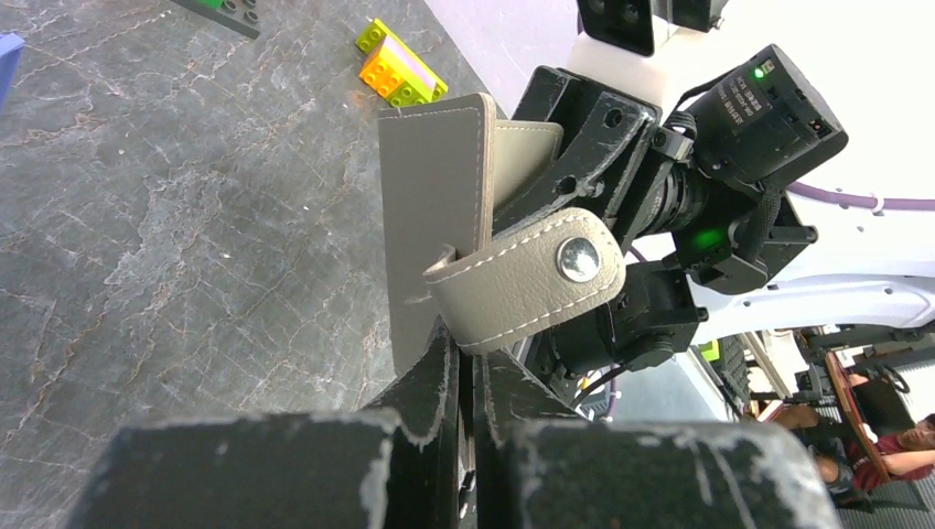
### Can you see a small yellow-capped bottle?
no

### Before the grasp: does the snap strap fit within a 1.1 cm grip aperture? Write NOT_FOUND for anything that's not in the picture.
no

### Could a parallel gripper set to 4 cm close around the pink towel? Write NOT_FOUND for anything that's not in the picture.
NOT_FOUND

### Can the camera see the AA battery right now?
no

